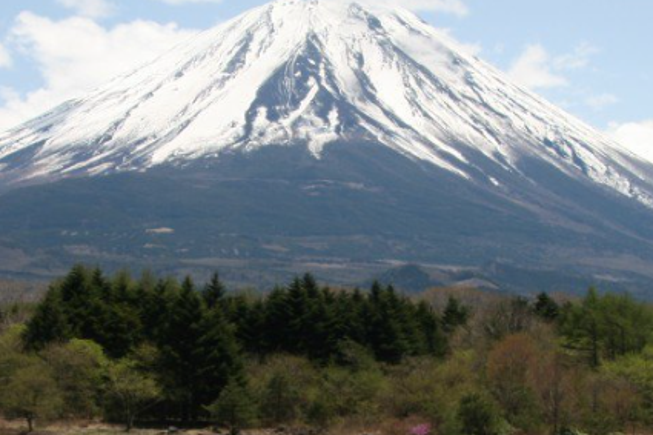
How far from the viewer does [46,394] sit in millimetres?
71525

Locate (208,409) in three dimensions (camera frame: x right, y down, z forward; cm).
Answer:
(-841, 1367, 7458)

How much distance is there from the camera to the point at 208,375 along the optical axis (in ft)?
257

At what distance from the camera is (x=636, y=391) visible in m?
74.3

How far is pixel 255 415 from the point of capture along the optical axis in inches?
2801

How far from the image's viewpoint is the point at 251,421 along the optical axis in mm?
71773

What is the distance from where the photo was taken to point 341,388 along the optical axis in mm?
74793

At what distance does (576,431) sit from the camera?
214 feet

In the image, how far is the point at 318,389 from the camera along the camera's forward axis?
74751 millimetres

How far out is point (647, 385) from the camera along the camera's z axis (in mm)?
75288
